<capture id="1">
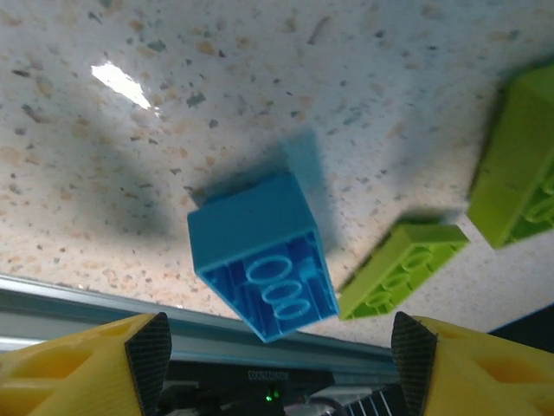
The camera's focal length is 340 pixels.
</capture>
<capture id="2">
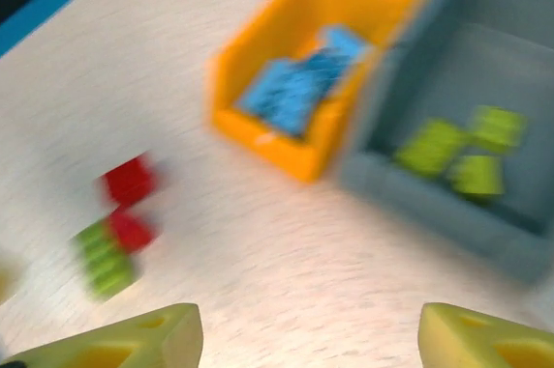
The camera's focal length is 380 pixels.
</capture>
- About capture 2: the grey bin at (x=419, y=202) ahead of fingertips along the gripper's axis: 0.16 m
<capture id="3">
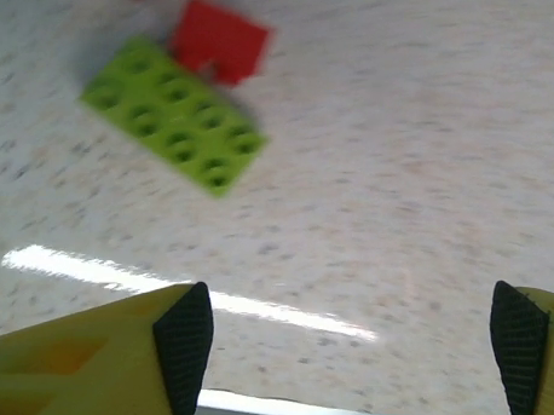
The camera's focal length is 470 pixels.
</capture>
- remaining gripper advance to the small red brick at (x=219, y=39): 0.10 m
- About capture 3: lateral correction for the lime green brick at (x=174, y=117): Left 0.07 m
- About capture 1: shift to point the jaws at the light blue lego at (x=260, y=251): Left 0.01 m, up 0.02 m
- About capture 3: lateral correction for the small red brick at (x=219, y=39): Left
